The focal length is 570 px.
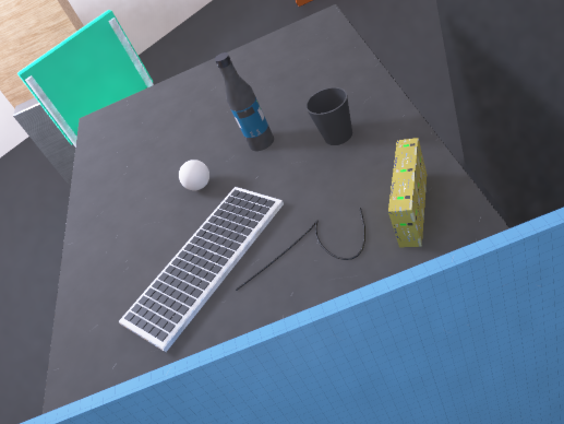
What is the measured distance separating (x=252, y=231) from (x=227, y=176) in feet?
0.694

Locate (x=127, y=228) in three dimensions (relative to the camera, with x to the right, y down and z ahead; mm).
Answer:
(-339, 37, 1245)

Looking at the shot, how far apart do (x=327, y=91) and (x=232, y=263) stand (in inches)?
16.31

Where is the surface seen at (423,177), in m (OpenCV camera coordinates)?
(0.250, -0.061, 1.015)

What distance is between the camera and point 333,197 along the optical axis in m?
1.095

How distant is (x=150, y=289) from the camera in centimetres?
106.7

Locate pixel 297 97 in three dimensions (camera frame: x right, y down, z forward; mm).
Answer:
(37, -275, 1371)

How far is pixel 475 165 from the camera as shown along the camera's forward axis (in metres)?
2.043

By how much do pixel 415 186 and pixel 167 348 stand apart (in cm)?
49.2

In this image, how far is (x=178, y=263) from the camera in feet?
3.574

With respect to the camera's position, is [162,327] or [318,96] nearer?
[162,327]

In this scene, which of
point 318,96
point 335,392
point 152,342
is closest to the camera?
point 335,392

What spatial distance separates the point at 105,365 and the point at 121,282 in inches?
7.26

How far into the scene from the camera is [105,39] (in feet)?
7.013

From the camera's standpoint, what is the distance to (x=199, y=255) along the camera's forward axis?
1085 millimetres

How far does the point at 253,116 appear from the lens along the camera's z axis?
3.983 feet

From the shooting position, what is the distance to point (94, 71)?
84.82 inches

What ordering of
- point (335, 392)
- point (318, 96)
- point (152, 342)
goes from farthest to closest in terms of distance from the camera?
point (318, 96) > point (152, 342) > point (335, 392)

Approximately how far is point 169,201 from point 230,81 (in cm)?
30.0

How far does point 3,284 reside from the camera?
2602 mm

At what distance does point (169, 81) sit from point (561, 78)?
1.027 m

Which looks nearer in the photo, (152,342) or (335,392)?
(335,392)
